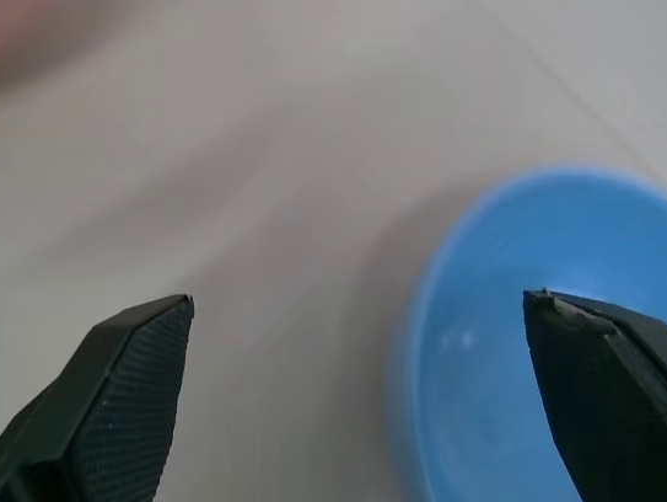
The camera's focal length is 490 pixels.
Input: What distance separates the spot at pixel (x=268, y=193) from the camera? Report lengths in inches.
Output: Somewhere near 6.9 in.
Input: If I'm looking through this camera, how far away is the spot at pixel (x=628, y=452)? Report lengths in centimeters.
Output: 6.8 cm, roughly.
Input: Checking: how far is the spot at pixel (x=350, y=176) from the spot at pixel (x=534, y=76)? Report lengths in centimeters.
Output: That's roughly 12.3 cm.
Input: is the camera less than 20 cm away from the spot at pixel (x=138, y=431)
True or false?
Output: True
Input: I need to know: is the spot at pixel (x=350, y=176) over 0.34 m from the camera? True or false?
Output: False
